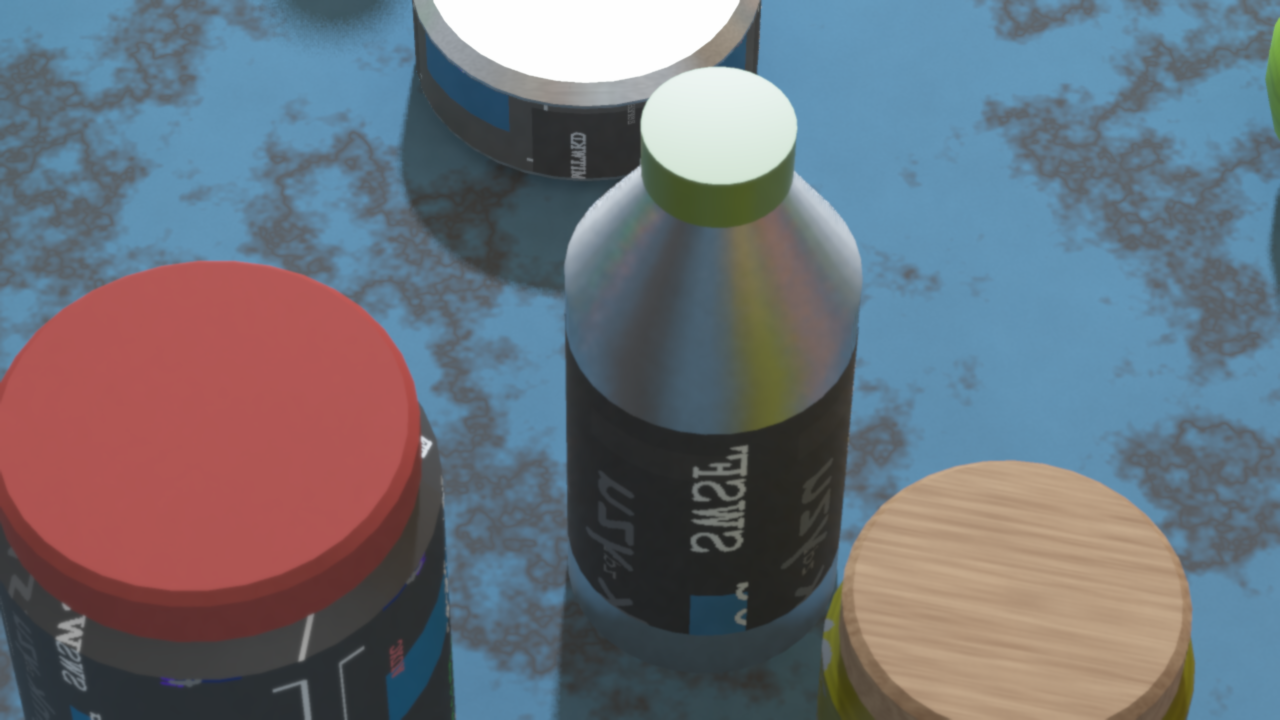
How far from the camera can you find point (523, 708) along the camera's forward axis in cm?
80.8

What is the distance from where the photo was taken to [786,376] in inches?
28.95

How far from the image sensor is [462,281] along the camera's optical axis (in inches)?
34.67

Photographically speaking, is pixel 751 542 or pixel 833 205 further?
pixel 833 205

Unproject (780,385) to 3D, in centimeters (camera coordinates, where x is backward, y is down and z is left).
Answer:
(-73.7, 0.5, -2.8)

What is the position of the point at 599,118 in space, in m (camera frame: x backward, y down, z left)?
(-0.877, -0.057, 0.010)

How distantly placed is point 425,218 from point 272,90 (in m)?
0.057

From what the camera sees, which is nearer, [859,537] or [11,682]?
[859,537]

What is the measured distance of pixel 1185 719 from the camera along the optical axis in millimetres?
692

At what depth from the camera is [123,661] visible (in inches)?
25.86

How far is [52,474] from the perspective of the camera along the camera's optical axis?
2.160 feet

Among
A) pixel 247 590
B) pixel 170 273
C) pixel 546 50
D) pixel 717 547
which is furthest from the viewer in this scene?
pixel 546 50

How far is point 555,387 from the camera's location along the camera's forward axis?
86.1cm

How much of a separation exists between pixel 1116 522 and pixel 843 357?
3.13 inches

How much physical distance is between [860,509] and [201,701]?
222mm

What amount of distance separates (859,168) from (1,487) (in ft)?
1.000

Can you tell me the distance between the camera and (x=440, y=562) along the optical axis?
0.690m

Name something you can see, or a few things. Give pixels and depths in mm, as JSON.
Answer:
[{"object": "jar", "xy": [221, 508], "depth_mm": 654}]
